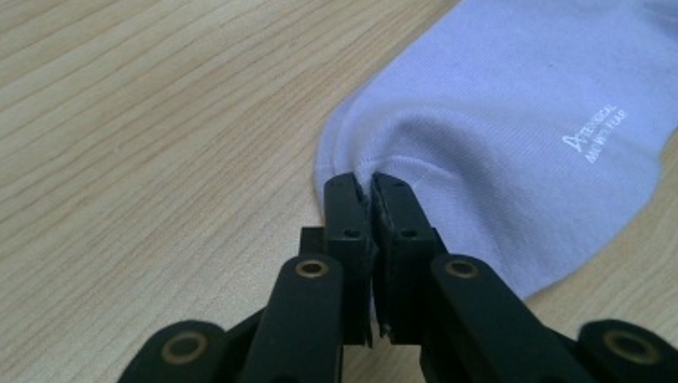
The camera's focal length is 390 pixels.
1. I want to know how far the sock at (519,103) is from pixel (244,154). Give it in centimetres.
~8.7 centimeters.
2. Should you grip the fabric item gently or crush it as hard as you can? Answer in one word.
Gently
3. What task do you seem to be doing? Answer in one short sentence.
I seem to be picking up or folding a sock on a table.
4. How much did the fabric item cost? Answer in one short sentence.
I can't tell its price from the photo.
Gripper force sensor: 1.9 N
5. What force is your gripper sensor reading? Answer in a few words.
1.9 N
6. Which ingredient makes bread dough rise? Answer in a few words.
Yeast
